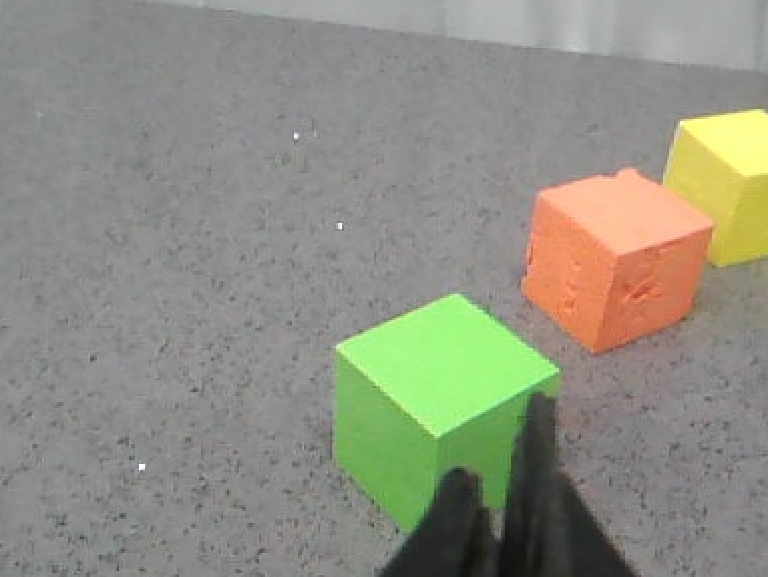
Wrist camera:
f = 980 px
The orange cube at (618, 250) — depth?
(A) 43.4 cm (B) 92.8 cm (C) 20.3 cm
A
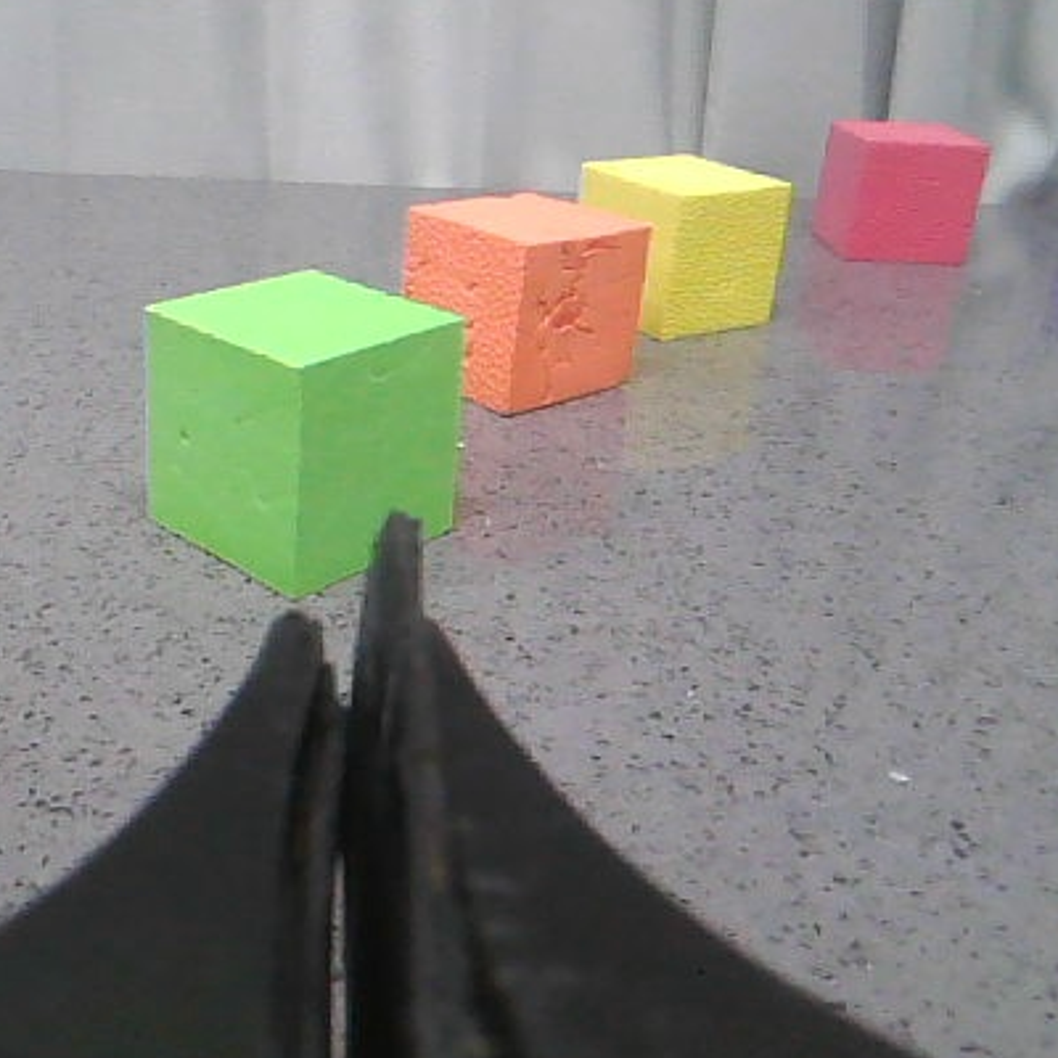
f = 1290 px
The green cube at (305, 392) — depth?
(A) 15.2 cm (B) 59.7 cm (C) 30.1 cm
C
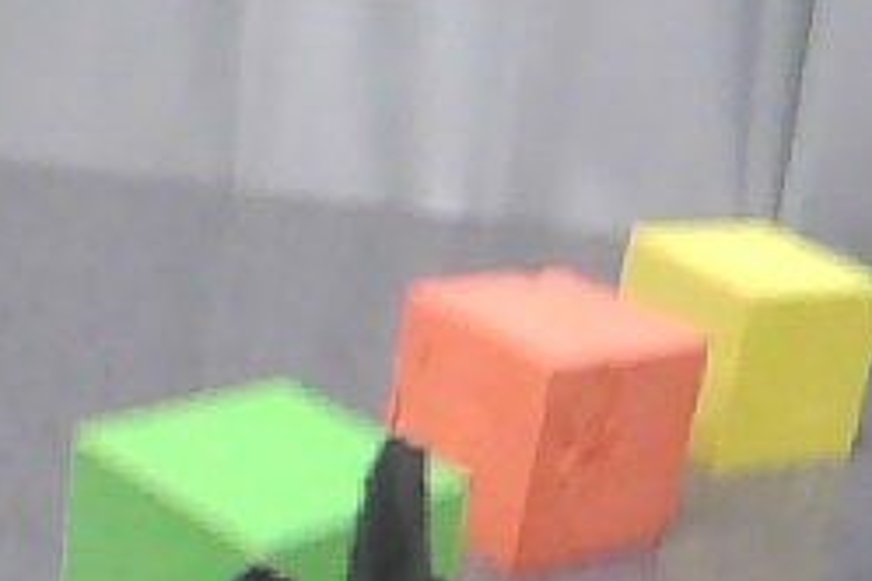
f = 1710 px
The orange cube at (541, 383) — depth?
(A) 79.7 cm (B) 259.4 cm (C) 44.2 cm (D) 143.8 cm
C
